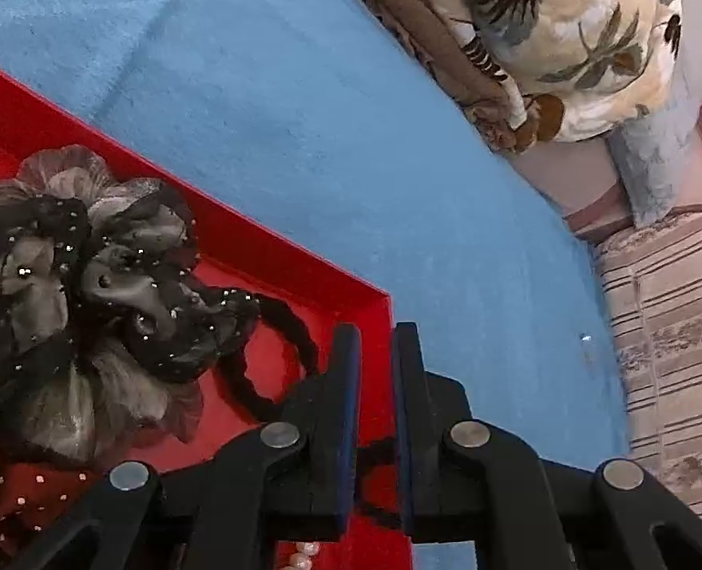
1. Quick one: depth of pixel (68, 335) in cm? Reply in plain English.
The camera depth at pixel (68, 335) is 10.9 cm.
2. Let me know whether pixel (492, 101) is farther from the camera than 24 cm. Reply YES or NO.
YES
3. Is pixel (192, 461) or is pixel (75, 310) the farther one from the camera? Reply in plain English.
Of pixel (192, 461) and pixel (75, 310), the more distant from the viewpoint is pixel (192, 461).
